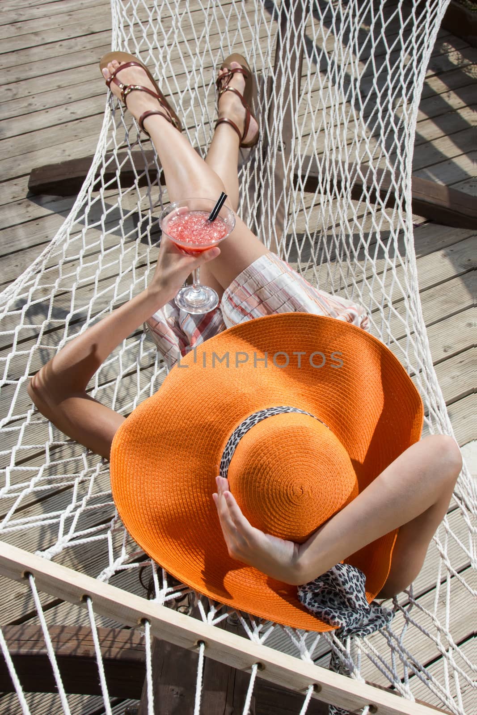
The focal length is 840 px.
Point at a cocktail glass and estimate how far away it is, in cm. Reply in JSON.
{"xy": [194, 243], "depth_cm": 132.5}
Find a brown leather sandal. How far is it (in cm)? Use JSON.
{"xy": [243, 98], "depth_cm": 177.5}
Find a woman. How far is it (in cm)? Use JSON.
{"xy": [226, 270], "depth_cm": 140.8}
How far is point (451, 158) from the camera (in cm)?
233.1
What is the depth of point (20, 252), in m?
2.034
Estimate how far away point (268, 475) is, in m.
1.051
